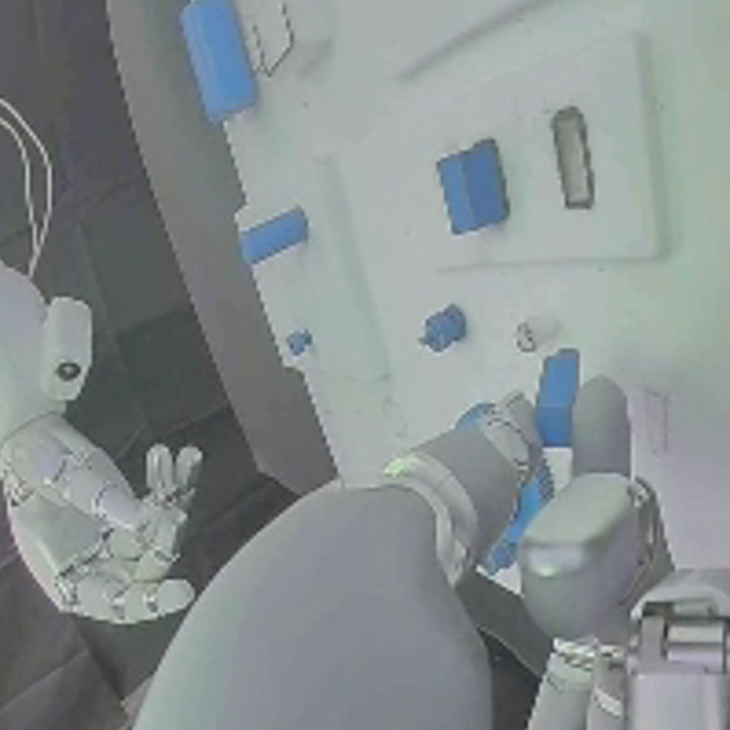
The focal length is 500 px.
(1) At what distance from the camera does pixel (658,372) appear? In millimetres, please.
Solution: 143 millimetres
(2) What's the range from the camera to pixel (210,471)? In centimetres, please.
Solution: 128.5 centimetres
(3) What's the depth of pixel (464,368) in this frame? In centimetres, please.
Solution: 23.8 centimetres
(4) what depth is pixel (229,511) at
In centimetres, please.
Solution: 141.0 centimetres
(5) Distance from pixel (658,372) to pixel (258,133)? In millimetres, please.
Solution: 284 millimetres
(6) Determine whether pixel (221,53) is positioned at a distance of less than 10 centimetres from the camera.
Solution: nope
